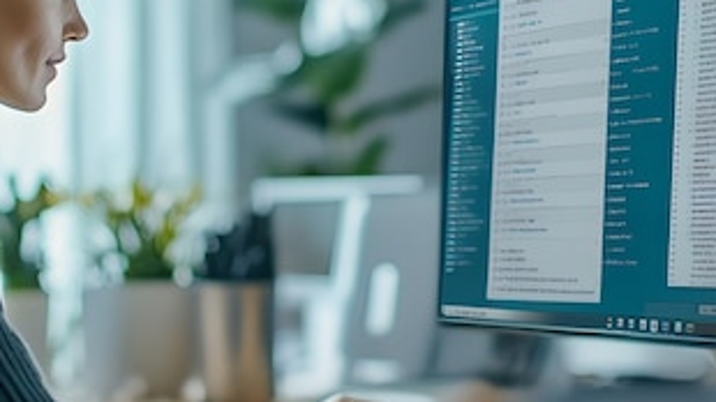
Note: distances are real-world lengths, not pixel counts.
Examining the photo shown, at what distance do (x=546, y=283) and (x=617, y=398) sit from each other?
576 mm

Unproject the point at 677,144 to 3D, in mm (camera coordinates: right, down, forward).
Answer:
(245, -43, 1192)

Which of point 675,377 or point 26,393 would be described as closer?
point 26,393

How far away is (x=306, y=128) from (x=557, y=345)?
170 centimetres

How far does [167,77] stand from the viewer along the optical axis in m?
3.39

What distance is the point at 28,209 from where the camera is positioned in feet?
6.65

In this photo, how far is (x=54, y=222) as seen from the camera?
122 inches

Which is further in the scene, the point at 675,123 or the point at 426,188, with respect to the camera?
the point at 426,188

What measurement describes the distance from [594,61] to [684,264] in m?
0.19

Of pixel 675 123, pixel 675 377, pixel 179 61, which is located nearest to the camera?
pixel 675 123

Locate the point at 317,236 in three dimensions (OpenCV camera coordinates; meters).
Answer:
(-0.06, 0.05, 2.29)

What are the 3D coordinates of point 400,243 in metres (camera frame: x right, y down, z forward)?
(0.06, 0.06, 2.07)

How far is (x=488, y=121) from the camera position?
1.37 m

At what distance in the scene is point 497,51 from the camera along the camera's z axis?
137cm

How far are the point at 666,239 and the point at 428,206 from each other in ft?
2.89

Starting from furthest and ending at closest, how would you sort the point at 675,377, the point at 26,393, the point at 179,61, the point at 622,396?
the point at 179,61, the point at 675,377, the point at 622,396, the point at 26,393

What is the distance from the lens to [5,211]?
2.03m

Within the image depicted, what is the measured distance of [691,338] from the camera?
118 centimetres

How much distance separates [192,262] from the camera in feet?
6.74

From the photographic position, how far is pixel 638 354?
267cm

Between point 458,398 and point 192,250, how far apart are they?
60cm

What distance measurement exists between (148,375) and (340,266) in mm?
336

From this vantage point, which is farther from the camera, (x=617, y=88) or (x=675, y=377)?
(x=675, y=377)
